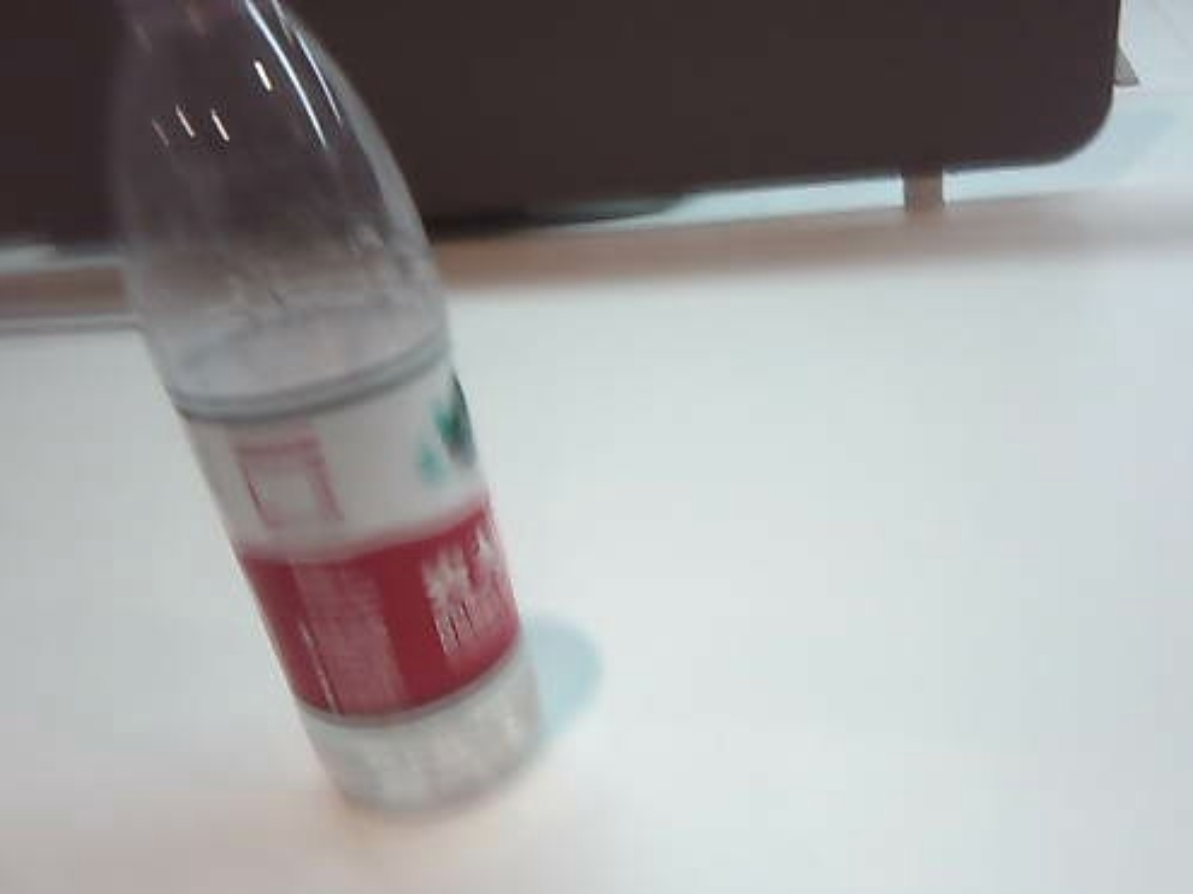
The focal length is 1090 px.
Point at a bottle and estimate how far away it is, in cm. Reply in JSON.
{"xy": [285, 295], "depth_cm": 22.0}
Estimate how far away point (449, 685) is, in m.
0.275
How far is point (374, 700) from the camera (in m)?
0.270
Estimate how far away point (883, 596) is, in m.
0.354
